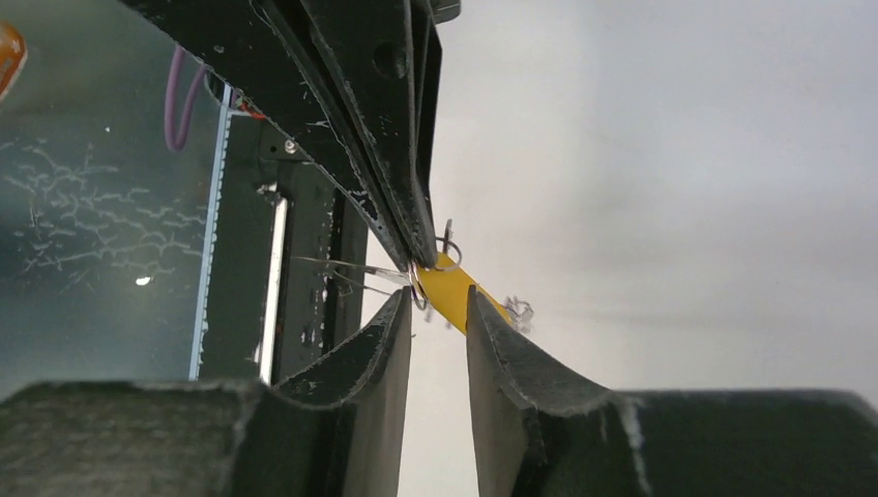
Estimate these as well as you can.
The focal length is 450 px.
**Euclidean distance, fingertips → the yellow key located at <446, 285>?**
1 cm away.

